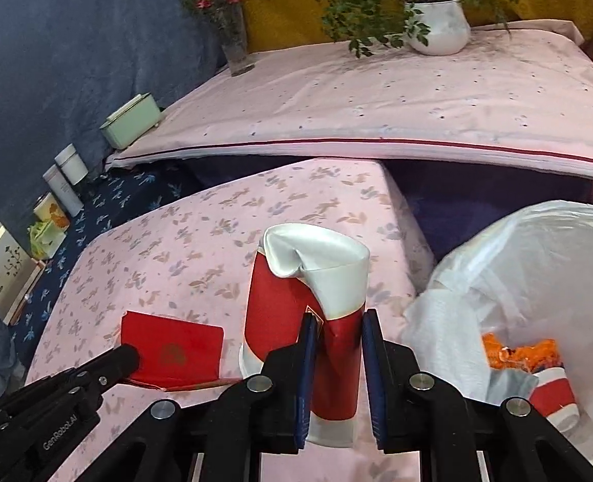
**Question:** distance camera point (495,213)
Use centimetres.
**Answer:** 55.8 cm

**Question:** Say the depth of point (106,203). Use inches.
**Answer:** 32.5 in

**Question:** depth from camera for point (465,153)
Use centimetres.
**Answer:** 34.4 cm

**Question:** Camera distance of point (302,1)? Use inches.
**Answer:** 34.7 in

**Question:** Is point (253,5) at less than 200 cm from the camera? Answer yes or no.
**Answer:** Yes

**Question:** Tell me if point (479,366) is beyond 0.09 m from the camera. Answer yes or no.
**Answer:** Yes

